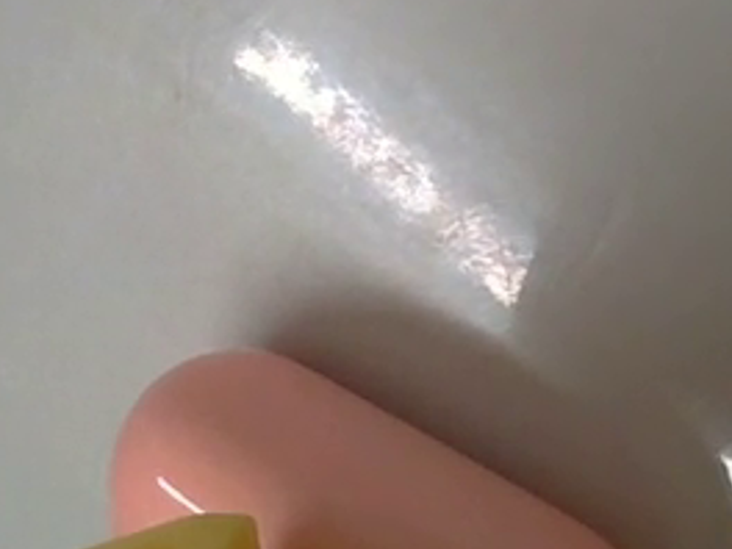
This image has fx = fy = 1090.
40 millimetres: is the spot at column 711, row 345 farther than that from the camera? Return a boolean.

true

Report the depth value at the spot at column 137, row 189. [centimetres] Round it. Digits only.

13

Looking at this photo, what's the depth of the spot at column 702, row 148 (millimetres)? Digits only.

84

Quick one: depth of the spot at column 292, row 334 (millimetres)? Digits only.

119

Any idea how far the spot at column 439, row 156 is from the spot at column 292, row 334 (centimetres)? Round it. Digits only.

3

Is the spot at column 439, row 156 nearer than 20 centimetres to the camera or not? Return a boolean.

true

